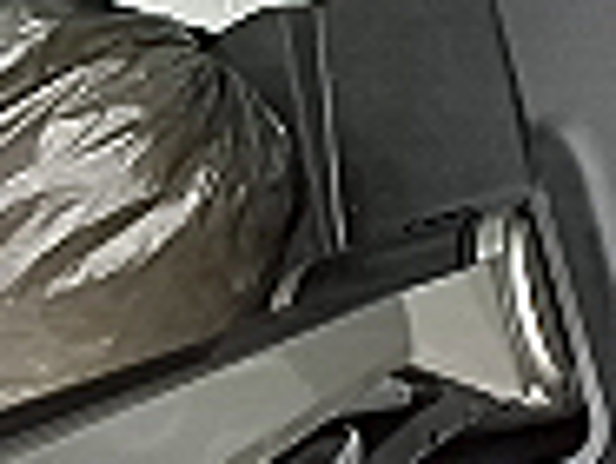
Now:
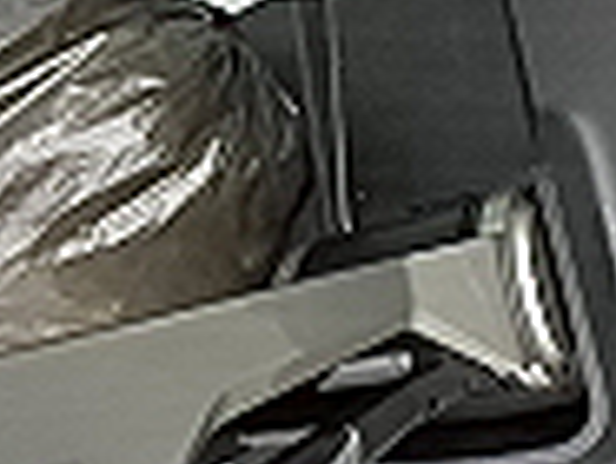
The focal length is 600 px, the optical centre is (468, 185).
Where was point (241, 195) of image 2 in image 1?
[229, 222]
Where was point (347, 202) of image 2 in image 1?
[341, 215]
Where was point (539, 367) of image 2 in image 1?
[539, 390]
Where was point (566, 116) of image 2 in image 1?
[559, 134]
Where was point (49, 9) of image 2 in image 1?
[30, 42]
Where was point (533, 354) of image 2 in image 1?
[533, 376]
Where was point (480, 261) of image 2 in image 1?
[477, 291]
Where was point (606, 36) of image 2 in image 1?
[597, 49]
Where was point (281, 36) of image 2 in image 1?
[269, 50]
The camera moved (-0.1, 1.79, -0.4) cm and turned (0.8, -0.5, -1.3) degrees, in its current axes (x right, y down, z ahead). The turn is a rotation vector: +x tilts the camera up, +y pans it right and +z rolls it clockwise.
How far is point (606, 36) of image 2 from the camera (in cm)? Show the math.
Match in image 1: (597, 49)
Lens distortion: small
With the camera's turn undone = (597, 49) rotated by (-0.8, 0.5, 1.3) degrees = (605, 61)
Parallax in y = 61 - 36 = 25 px
Pixels from centre = 61 - 185 = -124 px
Depth = (focal length * move down - pixels from centre * move ahead) / parallax = (600 * 1.79 - (-124) * (-0.4)) / 25 = (1074 - 49.6) / 25 = 1024.4 / 25 = 41.0 cm
